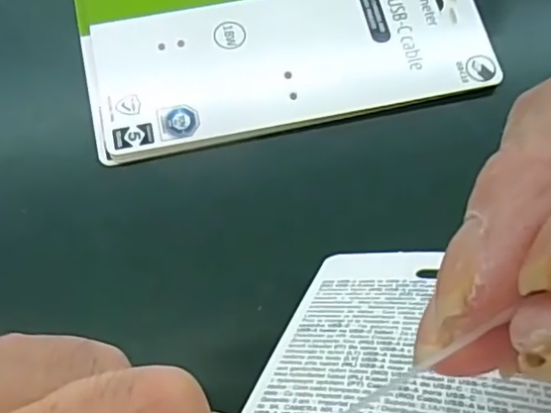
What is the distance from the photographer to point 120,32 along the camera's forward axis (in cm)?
27.5

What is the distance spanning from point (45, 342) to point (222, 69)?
176 mm

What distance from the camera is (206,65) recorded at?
0.27 meters

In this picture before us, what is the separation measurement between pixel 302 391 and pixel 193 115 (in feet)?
0.47

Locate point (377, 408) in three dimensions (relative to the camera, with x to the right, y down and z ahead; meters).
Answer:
(0.024, 0.049, 0.151)

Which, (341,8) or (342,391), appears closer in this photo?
(342,391)

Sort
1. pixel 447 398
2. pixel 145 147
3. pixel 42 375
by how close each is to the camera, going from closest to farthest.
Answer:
pixel 42 375, pixel 447 398, pixel 145 147

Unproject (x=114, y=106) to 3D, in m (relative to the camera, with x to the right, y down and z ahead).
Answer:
(-0.070, -0.044, 0.265)

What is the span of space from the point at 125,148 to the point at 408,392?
16.1 centimetres

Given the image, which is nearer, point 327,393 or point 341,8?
point 327,393

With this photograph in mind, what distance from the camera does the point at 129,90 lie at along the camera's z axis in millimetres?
267

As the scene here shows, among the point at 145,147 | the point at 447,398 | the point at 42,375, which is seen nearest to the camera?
the point at 42,375

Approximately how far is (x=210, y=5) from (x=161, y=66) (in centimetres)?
3.9

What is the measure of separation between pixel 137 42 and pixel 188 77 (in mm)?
29

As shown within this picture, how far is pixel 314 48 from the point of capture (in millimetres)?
278

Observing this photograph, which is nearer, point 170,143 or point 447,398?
point 447,398

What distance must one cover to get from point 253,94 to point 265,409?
0.15m

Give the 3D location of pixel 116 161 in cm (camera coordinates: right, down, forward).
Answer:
(-6.8, -1.9, 26.2)

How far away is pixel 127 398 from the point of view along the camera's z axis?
106 millimetres

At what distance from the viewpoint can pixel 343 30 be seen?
28.1 centimetres

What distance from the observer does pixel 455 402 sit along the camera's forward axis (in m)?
0.15

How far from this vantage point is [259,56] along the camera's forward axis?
276mm

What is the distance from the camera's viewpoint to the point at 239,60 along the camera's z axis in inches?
10.83
